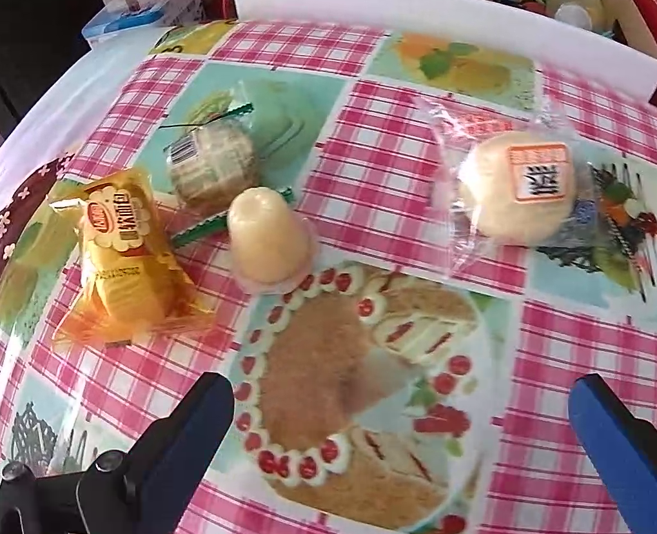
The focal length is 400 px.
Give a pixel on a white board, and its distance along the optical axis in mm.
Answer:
[440, 14], 269 mm

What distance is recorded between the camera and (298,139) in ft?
0.759

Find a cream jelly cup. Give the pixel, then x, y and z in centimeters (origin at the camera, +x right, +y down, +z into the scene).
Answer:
(267, 233), at (-2.6, -1.4, 16.7)

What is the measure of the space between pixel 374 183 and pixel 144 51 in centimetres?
28.0

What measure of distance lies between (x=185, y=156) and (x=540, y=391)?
21.8 centimetres

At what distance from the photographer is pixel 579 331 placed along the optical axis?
16.2 cm

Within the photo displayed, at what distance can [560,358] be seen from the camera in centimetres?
15.8

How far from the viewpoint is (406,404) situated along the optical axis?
15.8 centimetres

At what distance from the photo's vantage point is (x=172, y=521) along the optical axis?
71 mm

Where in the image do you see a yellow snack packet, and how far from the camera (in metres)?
(127, 259), 0.154 metres

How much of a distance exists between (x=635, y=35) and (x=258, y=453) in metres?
0.496

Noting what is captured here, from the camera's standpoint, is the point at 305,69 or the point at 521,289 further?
the point at 305,69

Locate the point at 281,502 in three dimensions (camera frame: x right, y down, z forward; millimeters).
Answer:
(-23, 97, 144)

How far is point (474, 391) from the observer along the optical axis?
0.157 meters

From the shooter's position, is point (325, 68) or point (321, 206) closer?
point (321, 206)

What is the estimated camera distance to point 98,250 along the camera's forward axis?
0.151m

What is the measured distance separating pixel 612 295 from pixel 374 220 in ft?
0.438

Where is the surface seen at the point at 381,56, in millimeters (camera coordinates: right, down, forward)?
(33, -151, 255)

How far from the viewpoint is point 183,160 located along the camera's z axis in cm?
20.7

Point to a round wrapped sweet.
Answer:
(217,162)

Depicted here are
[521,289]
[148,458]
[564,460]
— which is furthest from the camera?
[521,289]
